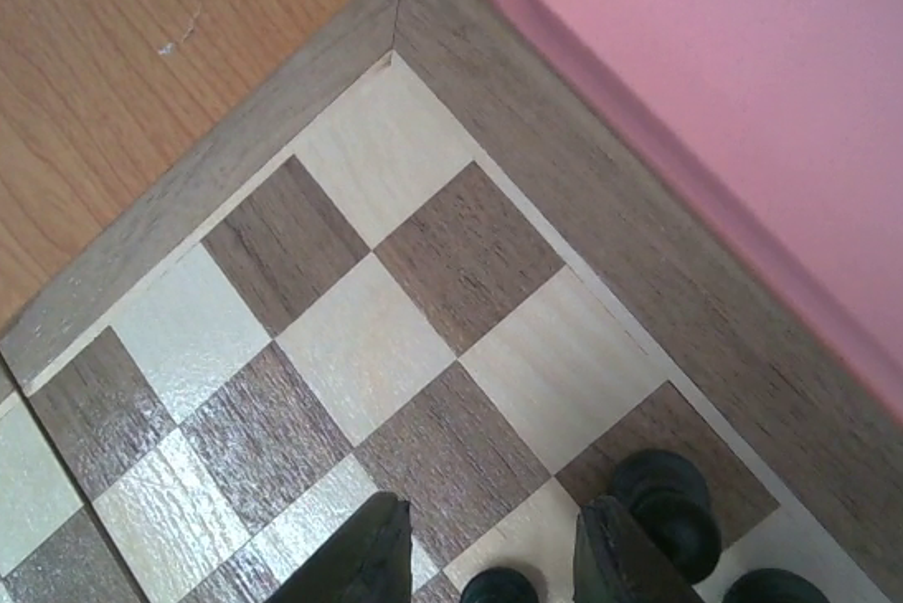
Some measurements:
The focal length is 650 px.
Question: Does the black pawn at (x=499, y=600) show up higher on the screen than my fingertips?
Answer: No.

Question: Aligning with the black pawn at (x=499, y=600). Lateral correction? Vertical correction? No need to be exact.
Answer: I'd say 0 mm right and 29 mm down.

